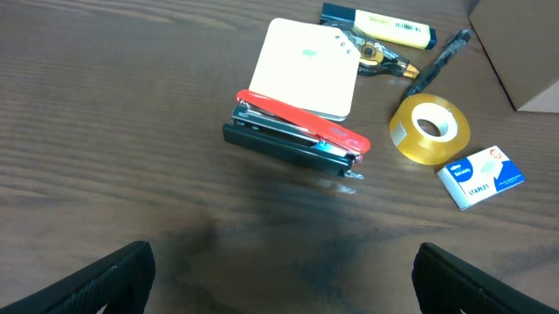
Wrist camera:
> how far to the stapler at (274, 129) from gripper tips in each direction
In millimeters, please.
For the jaws to reach the stapler at (274, 129), they need to travel 5 mm left, 3 mm up and 115 mm forward.
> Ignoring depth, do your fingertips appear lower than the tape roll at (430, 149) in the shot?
Yes.
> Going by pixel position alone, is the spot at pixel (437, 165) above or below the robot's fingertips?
In the shot, the spot at pixel (437, 165) is above the robot's fingertips.
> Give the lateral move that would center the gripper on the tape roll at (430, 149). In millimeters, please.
The sideways correction needed to align the end effector with the tape roll at (430, 149) is 108 mm right.
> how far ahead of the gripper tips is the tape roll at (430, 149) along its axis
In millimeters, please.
Moving straight along its axis, the tool tip reaches the level of the tape roll at (430, 149) after 116 mm.
